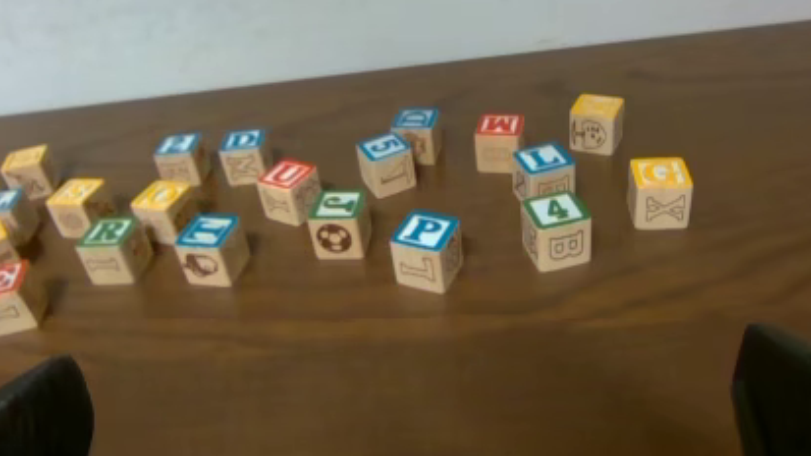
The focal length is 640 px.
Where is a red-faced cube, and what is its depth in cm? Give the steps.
Location: (291, 179)
Endpoints: (273, 219), (302, 161)
Apparent span = √((302 - 273)² + (219 - 161)²) = 65 px
True span ≈ 4.3 cm
Depth = focal length × true span / apparent span = 640 × 4.3 / 65 = 42.3 cm
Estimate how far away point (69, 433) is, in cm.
8.9
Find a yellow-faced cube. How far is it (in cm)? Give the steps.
Location: (30, 171)
Endpoints: (23, 150), (36, 200)
Apparent span = √((36 - 23)² + (200 - 150)²) = 52 px
True span ≈ 4.0 cm
Depth = focal length × true span / apparent span = 640 × 4.0 / 52 = 49.2 cm
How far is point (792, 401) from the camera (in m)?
0.080
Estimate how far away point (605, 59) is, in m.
0.574
